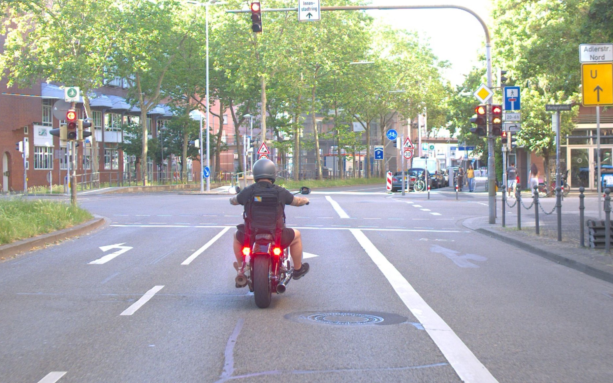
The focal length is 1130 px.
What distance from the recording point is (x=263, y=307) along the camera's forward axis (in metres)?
11.8

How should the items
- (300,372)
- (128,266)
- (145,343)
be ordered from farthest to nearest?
(128,266) → (145,343) → (300,372)

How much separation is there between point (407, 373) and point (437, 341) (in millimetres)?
1548

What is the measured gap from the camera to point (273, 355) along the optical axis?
924cm

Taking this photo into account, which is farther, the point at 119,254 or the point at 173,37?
the point at 173,37

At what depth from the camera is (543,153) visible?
64625 mm

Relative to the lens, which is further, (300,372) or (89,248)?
(89,248)

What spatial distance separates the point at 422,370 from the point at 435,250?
40.1ft

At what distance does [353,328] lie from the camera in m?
10.8

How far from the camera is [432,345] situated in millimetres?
9858

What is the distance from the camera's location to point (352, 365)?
8935 mm

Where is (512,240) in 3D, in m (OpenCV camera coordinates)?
(4.29, 1.02, 23.56)

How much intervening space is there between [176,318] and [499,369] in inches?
158

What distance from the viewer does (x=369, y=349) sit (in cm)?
970

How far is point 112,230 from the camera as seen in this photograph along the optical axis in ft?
85.6

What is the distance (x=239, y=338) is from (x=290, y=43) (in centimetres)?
5839

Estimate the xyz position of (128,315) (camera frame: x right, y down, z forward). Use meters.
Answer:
(-1.82, 1.26, 11.54)

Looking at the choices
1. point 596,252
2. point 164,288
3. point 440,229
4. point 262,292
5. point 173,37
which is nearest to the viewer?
point 262,292

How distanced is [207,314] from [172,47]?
209 feet

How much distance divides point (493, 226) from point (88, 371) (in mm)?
21261

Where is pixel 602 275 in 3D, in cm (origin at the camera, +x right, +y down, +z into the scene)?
(426, 120, 1625)

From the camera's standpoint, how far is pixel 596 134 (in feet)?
207

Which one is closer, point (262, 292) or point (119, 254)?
point (262, 292)
